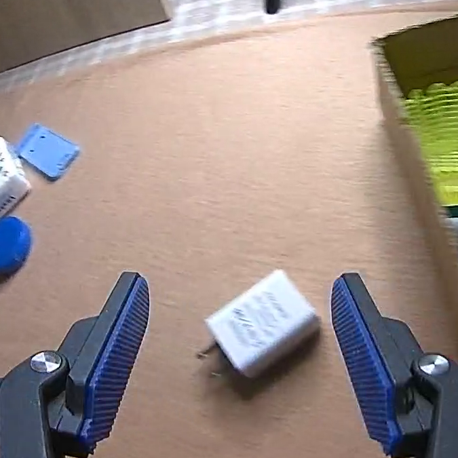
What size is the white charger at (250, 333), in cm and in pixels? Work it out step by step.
Physical size ≈ 4.8 cm
Edge pixels: (222, 354), (302, 296)
Apparent size = √((302 - 222)² + (354 - 296)²) = 99 px
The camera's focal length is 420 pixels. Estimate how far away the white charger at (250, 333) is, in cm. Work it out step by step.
Distance from the camera = focal length × physical size / apparent size = 420 × 4.8 / 99 = 20.4 cm
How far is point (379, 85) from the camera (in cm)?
22.5
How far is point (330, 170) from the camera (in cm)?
25.5
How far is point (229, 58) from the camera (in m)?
0.348
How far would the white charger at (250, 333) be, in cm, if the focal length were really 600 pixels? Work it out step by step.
Distance from the camera = focal length × physical size / apparent size = 600 × 4.8 / 99 = 29.1 cm
